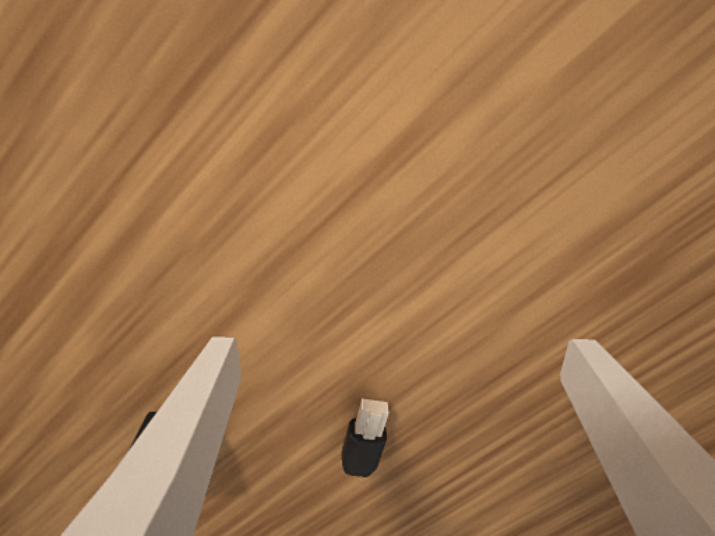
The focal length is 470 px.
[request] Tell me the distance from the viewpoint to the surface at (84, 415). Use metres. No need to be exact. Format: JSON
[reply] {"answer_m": 0.21}
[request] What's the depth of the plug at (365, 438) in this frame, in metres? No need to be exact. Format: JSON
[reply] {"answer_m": 0.21}
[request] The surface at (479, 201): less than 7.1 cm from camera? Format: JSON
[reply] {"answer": false}
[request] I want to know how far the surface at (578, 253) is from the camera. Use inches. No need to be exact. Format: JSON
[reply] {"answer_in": 7}
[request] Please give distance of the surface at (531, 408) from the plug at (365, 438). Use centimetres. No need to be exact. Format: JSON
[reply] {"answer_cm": 8}
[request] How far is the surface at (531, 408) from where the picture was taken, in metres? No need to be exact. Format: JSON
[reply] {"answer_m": 0.22}
